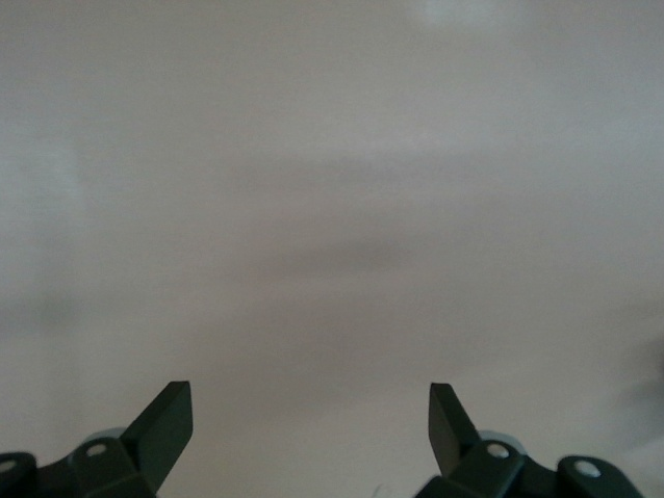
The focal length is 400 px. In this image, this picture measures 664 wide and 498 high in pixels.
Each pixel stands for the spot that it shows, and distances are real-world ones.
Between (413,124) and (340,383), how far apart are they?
31.6 cm

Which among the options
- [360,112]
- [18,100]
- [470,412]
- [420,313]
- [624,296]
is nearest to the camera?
[18,100]

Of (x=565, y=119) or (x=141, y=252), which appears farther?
(x=565, y=119)

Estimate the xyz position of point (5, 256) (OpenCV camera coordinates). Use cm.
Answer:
(-28.4, 0.6, 35.1)

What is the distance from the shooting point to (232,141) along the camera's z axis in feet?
1.301

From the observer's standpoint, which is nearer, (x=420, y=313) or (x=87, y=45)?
(x=87, y=45)

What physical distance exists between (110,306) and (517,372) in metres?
0.535

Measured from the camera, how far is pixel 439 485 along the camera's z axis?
8.4cm

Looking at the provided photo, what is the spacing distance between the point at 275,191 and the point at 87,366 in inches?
9.84

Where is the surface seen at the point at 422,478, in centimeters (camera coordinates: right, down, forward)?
(12.6, 32.2, 55.6)

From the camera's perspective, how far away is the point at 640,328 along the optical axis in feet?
2.152

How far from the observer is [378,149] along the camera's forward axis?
44.8cm

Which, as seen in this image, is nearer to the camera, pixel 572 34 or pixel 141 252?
pixel 141 252

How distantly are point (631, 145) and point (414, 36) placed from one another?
0.376m

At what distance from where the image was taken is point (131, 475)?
3.48 inches

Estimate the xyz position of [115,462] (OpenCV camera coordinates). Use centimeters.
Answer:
(-5.4, 5.3, 9.9)

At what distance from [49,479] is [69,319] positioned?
32.7cm

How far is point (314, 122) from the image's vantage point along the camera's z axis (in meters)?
0.419

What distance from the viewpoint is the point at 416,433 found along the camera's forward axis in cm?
53.8

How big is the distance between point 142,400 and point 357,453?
0.271 m

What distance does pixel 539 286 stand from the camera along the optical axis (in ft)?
1.849

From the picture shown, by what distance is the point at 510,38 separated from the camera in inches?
18.84

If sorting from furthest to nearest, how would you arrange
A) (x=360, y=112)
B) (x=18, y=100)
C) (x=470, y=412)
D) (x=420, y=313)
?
(x=470, y=412)
(x=420, y=313)
(x=360, y=112)
(x=18, y=100)
